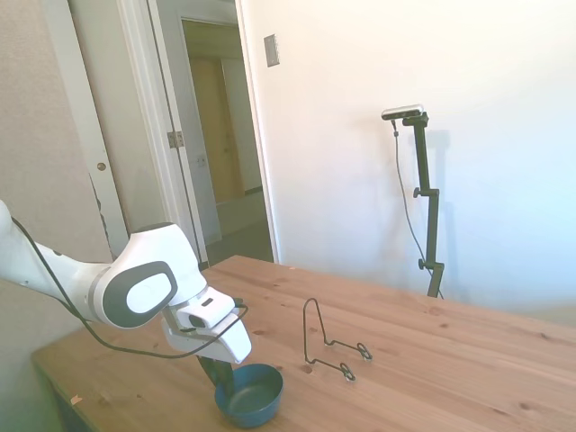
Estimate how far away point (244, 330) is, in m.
0.593
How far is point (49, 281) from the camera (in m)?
0.523
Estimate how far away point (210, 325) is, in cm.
55.8
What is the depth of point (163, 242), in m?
0.559
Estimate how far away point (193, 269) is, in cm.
59.1
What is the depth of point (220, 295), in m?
0.609
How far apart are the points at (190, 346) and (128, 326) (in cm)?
17.4
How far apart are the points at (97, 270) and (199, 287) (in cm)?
15.8
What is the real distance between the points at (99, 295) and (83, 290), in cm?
5.6
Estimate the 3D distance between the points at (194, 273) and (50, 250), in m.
0.214
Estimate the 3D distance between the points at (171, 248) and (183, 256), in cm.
2.4
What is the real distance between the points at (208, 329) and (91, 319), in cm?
17.8
